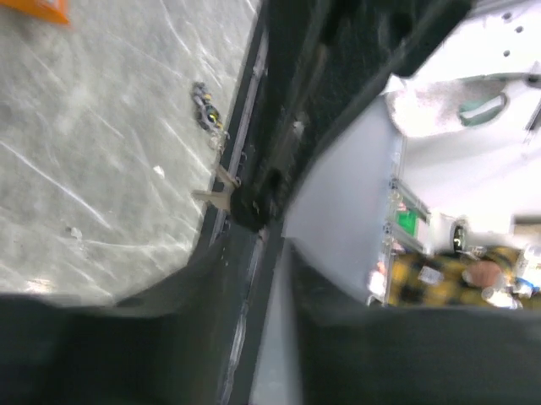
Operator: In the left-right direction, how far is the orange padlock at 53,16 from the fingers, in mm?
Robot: Close to 175 mm left.
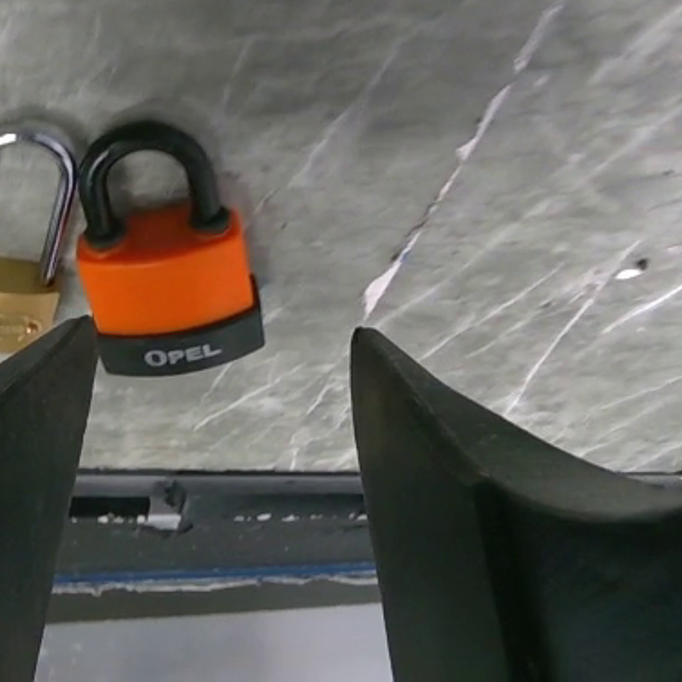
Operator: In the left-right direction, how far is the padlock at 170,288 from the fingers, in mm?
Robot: Close to 14 mm left.
